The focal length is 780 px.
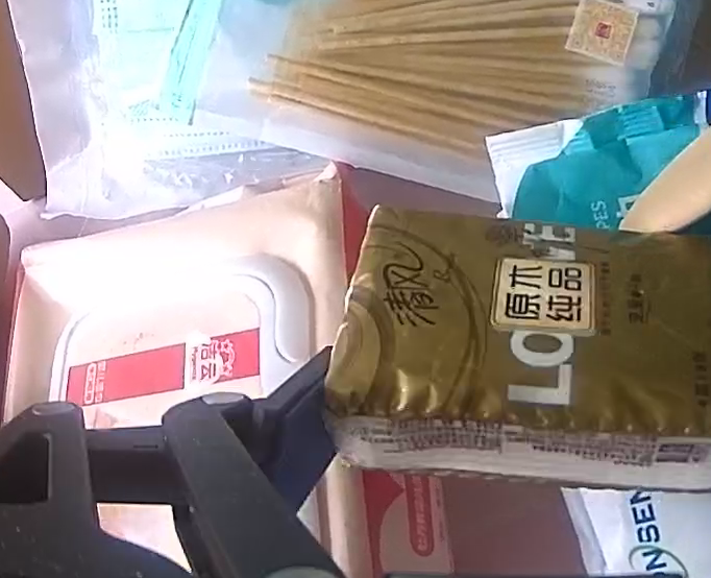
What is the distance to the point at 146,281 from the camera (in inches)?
8.09

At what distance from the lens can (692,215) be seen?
0.14m

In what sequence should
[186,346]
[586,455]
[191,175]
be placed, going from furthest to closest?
[191,175] > [186,346] > [586,455]

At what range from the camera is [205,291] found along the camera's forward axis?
19.5 cm

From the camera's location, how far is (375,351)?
0.13m

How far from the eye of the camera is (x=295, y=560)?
7.2 cm

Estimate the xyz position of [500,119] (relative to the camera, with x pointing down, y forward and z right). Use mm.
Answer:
(-46, 208, 39)

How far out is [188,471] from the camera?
90 millimetres

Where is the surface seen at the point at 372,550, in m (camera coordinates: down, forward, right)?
(0.054, 0.155, 0.002)

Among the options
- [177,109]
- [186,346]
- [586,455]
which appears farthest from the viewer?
[177,109]

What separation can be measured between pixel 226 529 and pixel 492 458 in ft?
0.20

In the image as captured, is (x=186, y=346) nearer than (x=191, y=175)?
Yes

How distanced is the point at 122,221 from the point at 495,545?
0.519 feet

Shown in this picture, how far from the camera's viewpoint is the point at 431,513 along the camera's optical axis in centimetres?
17.3

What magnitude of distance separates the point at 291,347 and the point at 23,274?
0.10 meters

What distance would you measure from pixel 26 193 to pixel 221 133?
13.1 centimetres

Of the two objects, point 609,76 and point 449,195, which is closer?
point 609,76

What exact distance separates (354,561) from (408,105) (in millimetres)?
120

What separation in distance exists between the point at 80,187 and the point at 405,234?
15.3 centimetres

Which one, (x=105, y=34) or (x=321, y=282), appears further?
(x=105, y=34)

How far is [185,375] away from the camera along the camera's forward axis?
183mm

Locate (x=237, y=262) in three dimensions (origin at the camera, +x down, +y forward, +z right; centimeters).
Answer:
(-0.6, 19.9, -3.0)

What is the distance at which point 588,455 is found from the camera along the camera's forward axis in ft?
0.40
